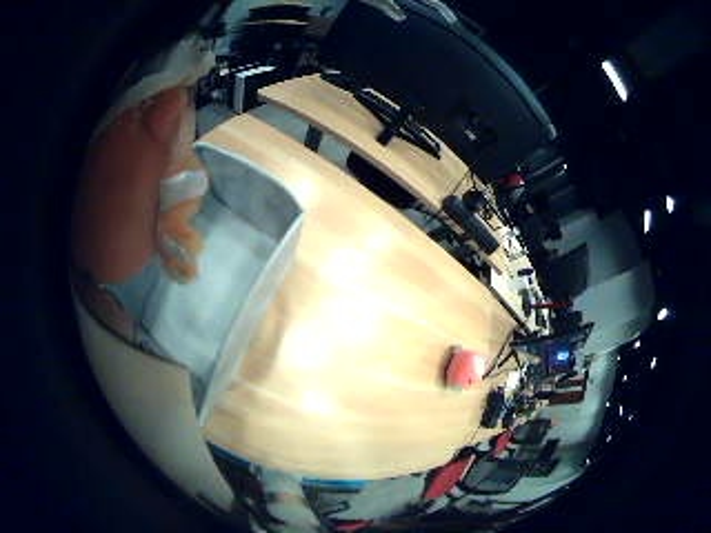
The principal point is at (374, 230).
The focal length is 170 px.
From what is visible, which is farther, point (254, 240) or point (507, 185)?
point (507, 185)

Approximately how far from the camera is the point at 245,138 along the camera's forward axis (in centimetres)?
35.1

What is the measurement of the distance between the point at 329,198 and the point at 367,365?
399mm

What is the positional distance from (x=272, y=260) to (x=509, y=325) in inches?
45.81

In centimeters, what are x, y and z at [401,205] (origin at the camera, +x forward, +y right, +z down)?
(91.6, 16.6, -21.5)

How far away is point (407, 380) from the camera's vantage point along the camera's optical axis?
327 mm

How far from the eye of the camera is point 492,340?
60.1 centimetres

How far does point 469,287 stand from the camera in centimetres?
55.7

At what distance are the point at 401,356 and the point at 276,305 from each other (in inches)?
11.70

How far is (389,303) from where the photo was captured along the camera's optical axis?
38.5 cm

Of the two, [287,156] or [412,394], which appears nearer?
[412,394]

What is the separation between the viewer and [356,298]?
35.1 centimetres

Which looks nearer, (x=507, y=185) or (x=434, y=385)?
(x=434, y=385)

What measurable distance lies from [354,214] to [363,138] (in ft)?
0.832

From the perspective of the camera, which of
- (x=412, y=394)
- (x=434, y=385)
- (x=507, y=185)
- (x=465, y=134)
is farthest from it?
(x=507, y=185)

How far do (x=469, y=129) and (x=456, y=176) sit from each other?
0.941ft

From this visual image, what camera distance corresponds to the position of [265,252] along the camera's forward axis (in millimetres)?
290

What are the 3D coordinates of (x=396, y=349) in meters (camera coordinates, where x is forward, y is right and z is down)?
(0.347, 0.059, 0.246)

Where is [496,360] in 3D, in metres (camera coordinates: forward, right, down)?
(0.561, 0.596, 0.557)

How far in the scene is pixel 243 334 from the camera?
0.173m

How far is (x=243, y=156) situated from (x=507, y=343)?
1373 millimetres

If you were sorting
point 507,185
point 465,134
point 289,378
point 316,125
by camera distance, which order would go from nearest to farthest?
point 289,378 < point 316,125 < point 465,134 < point 507,185

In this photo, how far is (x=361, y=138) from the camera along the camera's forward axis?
46.1cm
